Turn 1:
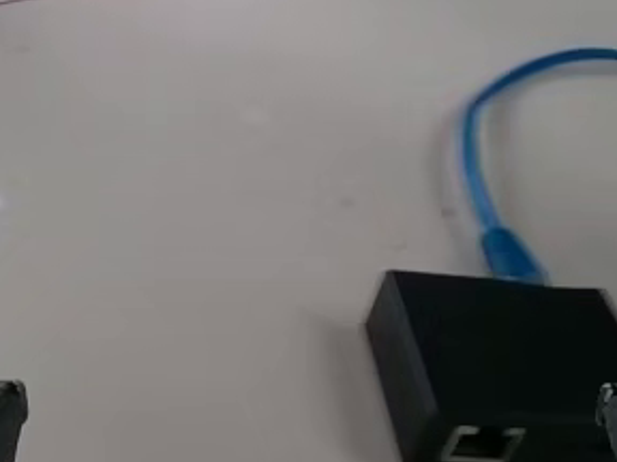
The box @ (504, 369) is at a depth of 172 millimetres.
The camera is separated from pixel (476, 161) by 274 millimetres.
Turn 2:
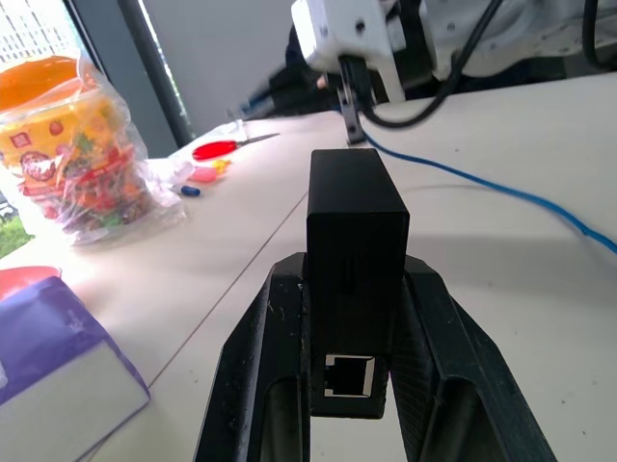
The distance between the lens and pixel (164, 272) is 383 millimetres.
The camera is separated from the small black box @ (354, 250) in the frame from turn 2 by 75 millimetres.
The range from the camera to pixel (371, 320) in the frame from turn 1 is 197 millimetres.
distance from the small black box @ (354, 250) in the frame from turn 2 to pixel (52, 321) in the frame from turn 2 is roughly 230 millimetres
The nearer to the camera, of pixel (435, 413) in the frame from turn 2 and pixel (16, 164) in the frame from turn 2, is pixel (435, 413) in the frame from turn 2.
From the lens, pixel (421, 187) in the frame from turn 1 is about 256 millimetres away.
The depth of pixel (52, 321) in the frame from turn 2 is 229 millimetres.
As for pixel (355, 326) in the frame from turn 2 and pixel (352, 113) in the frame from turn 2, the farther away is pixel (352, 113) in the frame from turn 2.
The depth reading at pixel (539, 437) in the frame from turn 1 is 165 millimetres.
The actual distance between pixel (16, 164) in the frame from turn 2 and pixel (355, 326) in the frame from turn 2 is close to 467 millimetres.
